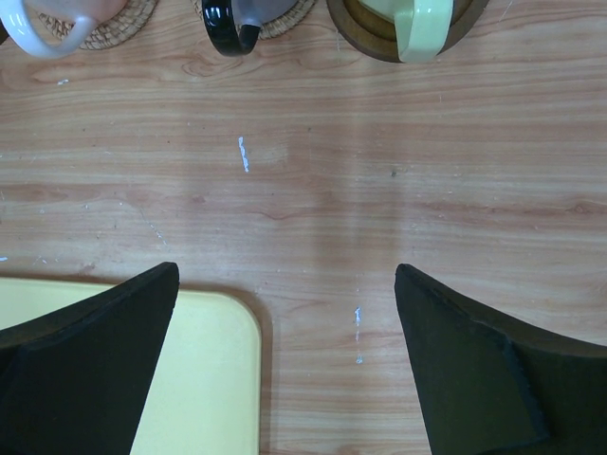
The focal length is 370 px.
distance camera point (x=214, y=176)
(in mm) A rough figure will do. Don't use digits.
Two hundred seventy-two millimetres.
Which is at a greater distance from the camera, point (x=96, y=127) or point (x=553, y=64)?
Point (x=96, y=127).
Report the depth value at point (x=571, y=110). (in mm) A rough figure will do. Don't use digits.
Two hundred thirty-nine millimetres.
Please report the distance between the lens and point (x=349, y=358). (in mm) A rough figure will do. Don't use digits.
Two hundred sixty-six millimetres.
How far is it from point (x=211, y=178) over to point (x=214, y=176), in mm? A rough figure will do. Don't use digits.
Three millimetres.
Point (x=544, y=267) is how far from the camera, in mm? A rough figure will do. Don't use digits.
Two hundred forty-six millimetres.
